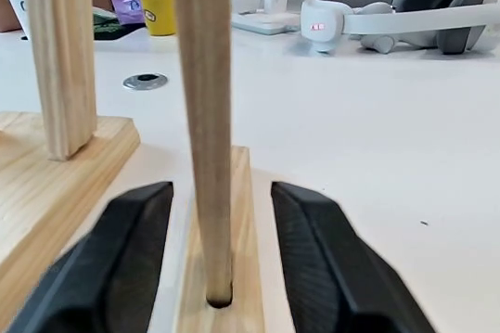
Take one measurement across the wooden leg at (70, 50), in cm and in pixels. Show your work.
Actual size ≈ 3.3 cm
Edge pixels: (34, 52), (92, 50)
Apparent size = √((92 - 34)² + (52 - 50)²) = 58 px
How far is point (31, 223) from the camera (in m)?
0.143
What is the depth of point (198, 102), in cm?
6.1
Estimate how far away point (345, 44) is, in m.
0.481
